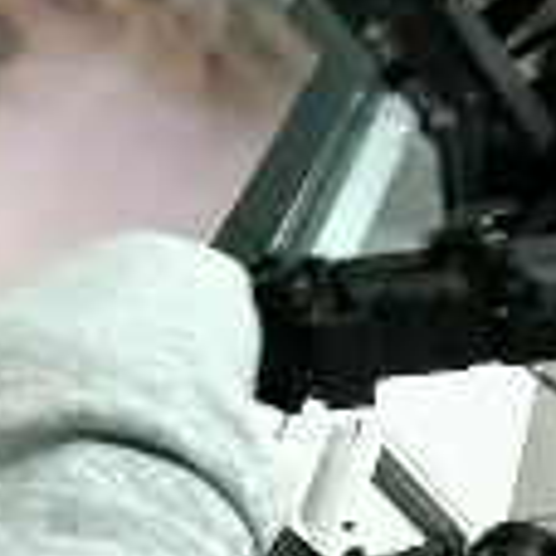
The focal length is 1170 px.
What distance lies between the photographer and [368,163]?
3.250 ft

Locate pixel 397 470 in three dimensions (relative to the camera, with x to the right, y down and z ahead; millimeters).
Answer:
(87, 140, 850)

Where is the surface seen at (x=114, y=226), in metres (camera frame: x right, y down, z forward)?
(-0.102, -0.032, 0.734)

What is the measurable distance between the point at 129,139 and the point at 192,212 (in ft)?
0.212

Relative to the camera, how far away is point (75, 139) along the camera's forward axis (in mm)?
738

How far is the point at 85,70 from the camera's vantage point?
2.524 ft

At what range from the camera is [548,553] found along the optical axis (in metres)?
0.645

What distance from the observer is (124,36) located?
811 mm

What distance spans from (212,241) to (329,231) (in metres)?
0.139

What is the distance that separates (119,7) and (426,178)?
1.170 feet

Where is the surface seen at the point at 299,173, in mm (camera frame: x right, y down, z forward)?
(17, -80, 912)

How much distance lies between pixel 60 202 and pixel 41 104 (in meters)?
0.066

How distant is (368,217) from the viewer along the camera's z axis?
96.1cm

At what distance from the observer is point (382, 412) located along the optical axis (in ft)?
2.848

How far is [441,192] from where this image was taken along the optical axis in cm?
107.9

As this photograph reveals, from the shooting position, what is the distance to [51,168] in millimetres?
711
